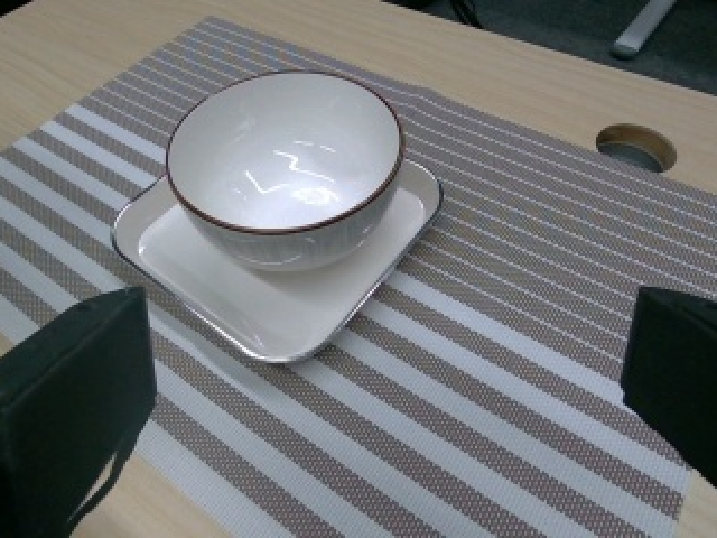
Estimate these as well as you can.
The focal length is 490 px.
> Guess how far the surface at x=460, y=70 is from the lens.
~38.1 cm.
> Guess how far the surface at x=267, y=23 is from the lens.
~43.0 cm.
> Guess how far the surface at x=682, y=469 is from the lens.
~21.0 cm.
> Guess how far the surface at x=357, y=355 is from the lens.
~24.3 cm.
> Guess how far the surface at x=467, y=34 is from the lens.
~41.0 cm.
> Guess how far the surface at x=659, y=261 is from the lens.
~27.3 cm.
